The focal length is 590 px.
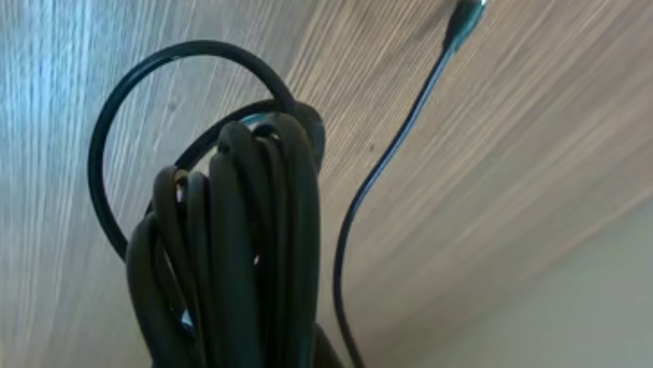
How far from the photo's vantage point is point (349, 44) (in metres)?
0.234

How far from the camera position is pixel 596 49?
11.69 inches

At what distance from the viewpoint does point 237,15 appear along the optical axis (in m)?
0.201

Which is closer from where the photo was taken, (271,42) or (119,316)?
(271,42)

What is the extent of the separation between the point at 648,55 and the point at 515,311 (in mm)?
414

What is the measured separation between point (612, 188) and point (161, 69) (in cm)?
39.1

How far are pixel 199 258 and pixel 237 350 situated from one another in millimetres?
12

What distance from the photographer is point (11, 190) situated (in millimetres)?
243

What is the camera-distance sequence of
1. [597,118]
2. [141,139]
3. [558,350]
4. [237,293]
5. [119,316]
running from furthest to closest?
[558,350] > [119,316] > [597,118] > [141,139] > [237,293]

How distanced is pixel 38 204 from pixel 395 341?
0.521m

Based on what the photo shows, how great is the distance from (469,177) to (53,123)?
0.837 feet

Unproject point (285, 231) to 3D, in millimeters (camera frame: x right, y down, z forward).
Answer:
(-6, 6, 77)

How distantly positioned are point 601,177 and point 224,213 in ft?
1.420

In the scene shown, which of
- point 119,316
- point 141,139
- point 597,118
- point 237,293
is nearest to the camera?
point 237,293

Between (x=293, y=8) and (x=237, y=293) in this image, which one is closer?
(x=237, y=293)

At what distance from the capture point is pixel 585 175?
1.439 ft

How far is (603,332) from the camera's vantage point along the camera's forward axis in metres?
0.583

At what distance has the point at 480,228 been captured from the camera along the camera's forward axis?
465 millimetres

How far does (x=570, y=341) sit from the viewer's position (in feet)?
2.014

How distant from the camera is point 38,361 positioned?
0.422m

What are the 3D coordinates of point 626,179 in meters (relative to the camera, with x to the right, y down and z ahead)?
(0.229, -0.005, 0.474)

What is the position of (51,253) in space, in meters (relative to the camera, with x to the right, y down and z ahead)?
(-0.145, 0.037, 0.298)

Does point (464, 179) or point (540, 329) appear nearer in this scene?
point (464, 179)
